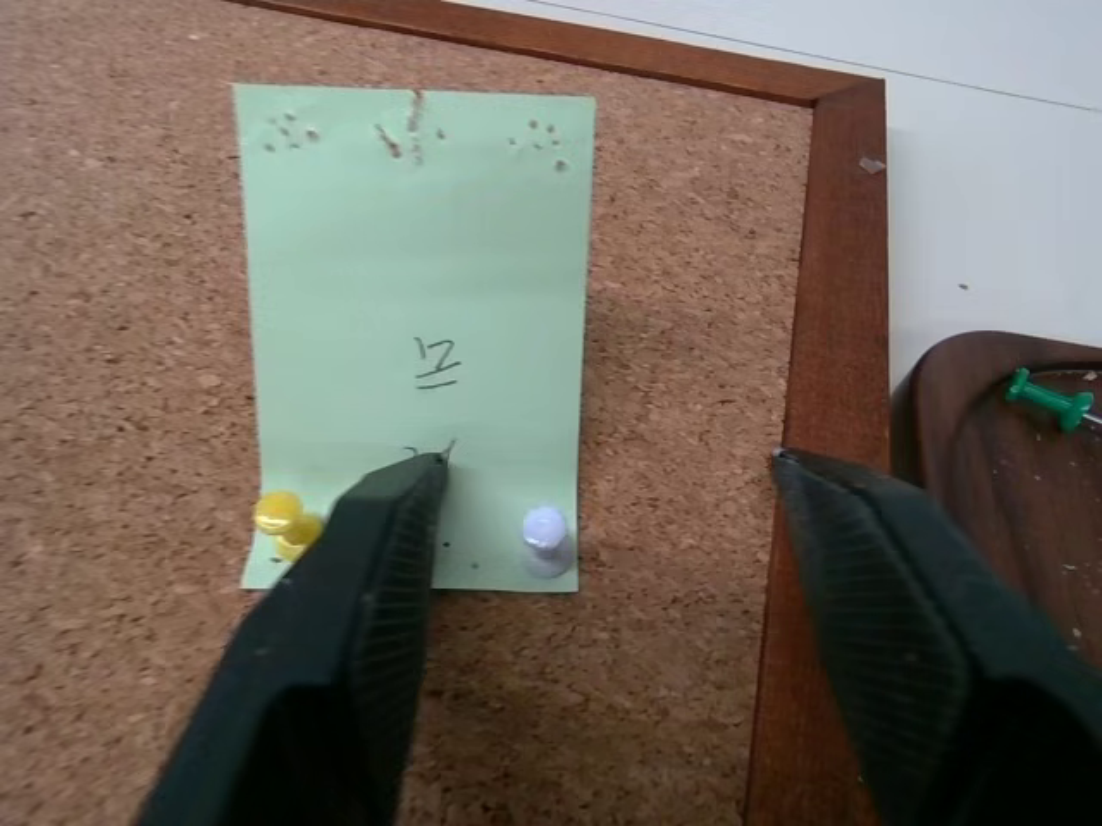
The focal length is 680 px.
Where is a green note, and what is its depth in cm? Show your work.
Position in the image: (419, 326)
Endpoints: (251, 333), (582, 345)
Apparent size = √((582 - 251)² + (345 - 333)²) = 331 px
True size ≈ 5.0 cm
Depth = focal length × true size / apparent size = 680 × 5.0 / 331 = 10.3 cm
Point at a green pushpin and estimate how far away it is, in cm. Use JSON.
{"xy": [1049, 396], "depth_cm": 12.6}
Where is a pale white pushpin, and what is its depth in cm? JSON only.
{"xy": [544, 530], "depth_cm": 9.7}
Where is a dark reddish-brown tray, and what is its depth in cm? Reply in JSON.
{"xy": [997, 499], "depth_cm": 11.8}
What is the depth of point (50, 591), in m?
0.099
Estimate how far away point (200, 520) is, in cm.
10.6
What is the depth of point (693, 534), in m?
0.109
